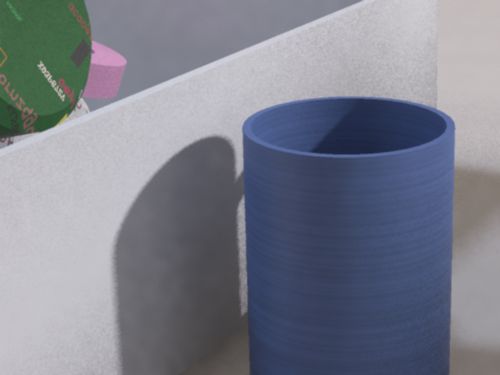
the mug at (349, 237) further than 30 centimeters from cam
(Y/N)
Y.

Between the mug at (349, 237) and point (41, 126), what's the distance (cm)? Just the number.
13.0

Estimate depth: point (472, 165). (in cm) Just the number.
78.6

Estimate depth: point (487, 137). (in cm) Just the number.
83.5

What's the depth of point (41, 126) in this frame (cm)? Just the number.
51.5

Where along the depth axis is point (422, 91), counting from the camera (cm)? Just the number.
71.5

